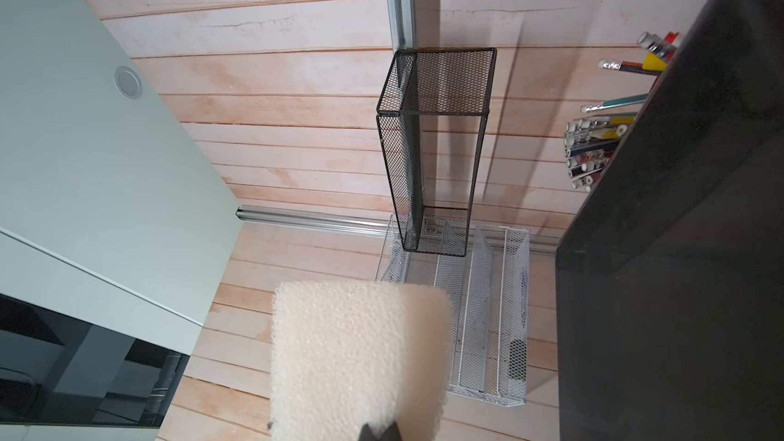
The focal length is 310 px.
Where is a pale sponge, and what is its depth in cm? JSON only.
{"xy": [360, 337], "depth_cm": 9.7}
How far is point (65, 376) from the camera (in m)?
1.834
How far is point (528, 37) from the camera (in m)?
0.420
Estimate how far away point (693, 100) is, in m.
0.124
